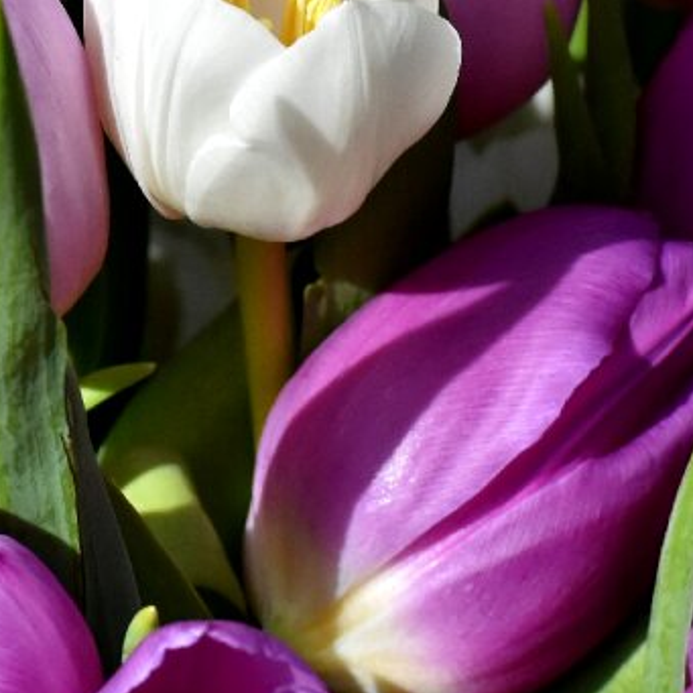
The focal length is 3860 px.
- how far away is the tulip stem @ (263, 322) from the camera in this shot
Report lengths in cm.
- The depth is 44.7 centimeters.
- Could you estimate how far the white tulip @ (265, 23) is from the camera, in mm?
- Maybe 418 millimeters.
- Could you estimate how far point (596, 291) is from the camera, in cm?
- It's roughly 42.1 centimeters from the lens.
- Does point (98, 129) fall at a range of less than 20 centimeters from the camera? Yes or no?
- no
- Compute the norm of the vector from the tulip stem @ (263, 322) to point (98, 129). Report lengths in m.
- Looks like 0.042 meters.
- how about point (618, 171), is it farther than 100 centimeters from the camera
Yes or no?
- no
